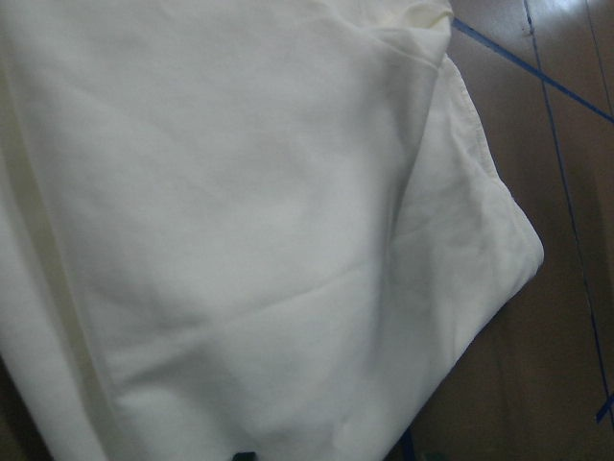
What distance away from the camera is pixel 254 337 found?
6.36 inches

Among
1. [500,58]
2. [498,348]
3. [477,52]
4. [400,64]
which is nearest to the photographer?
[400,64]

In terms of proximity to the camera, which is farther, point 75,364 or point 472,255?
point 472,255

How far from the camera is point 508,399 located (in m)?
0.336

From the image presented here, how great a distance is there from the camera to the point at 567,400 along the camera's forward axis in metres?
0.419

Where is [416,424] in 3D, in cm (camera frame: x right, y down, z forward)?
(6.2, 10.8, 25.2)

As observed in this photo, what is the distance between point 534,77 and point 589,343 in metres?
0.313

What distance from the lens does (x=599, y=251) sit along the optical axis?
589 mm

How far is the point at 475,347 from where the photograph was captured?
1.032ft

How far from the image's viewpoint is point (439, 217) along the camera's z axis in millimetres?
304

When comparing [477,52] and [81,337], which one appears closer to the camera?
[81,337]

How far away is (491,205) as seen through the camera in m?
0.340

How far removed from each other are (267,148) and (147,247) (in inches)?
2.67

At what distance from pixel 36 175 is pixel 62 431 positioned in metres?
0.078

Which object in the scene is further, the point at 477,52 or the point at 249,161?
the point at 477,52

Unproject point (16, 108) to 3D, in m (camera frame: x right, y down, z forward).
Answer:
(-0.089, -0.038, 0.136)

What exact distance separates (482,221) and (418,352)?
129 mm

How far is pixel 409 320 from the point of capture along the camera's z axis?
25.6 centimetres

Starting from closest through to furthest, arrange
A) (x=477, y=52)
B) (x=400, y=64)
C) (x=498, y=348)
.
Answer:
1. (x=400, y=64)
2. (x=498, y=348)
3. (x=477, y=52)

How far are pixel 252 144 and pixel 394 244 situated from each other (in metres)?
0.118

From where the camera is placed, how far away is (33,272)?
13.3cm

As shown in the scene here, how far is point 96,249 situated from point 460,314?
0.224 m

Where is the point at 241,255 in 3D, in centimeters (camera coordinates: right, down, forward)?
(-2.5, 0.9, 16.9)
